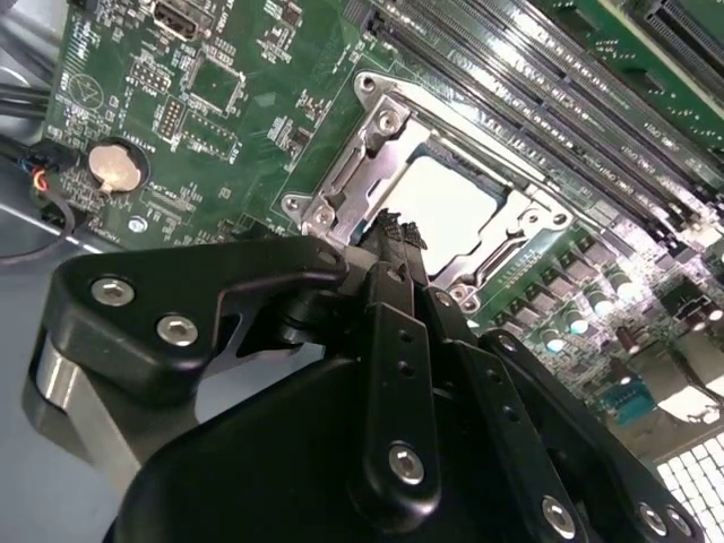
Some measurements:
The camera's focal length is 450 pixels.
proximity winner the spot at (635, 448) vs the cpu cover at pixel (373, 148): the cpu cover at pixel (373, 148)
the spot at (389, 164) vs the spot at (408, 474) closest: the spot at (408, 474)
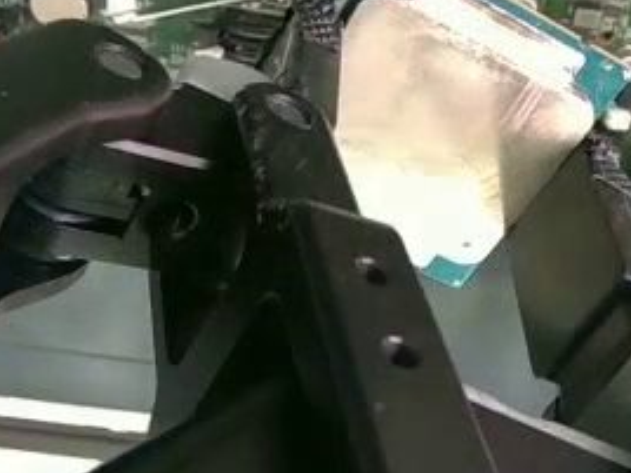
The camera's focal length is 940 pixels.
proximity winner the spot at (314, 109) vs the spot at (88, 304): the spot at (314, 109)
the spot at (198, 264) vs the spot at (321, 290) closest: the spot at (321, 290)
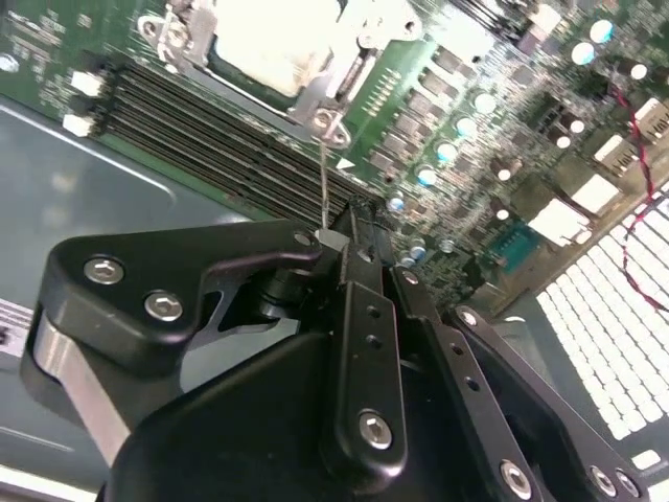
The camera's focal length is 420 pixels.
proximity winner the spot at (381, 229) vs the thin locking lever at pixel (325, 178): the spot at (381, 229)
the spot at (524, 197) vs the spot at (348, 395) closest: the spot at (348, 395)
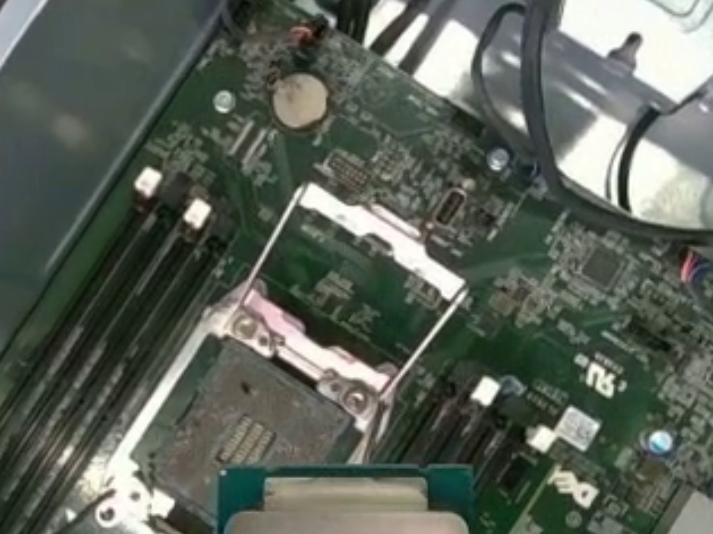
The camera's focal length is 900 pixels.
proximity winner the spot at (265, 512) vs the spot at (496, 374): the spot at (265, 512)
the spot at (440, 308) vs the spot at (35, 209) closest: the spot at (35, 209)
